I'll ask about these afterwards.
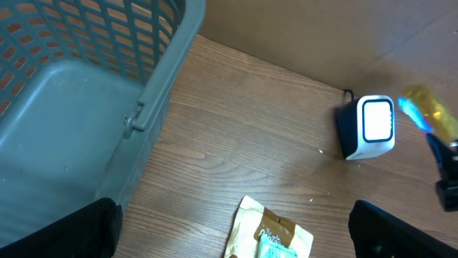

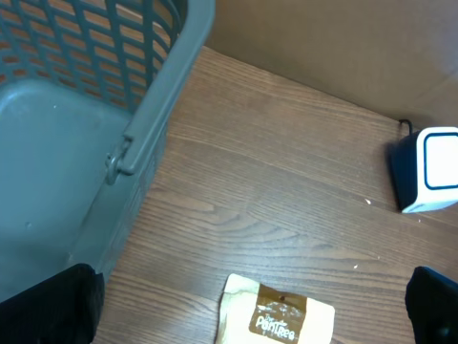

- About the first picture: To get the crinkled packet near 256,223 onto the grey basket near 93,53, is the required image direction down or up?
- up
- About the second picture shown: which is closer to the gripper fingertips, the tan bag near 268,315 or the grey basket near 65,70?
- the tan bag
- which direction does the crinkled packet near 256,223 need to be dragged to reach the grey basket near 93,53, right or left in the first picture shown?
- left
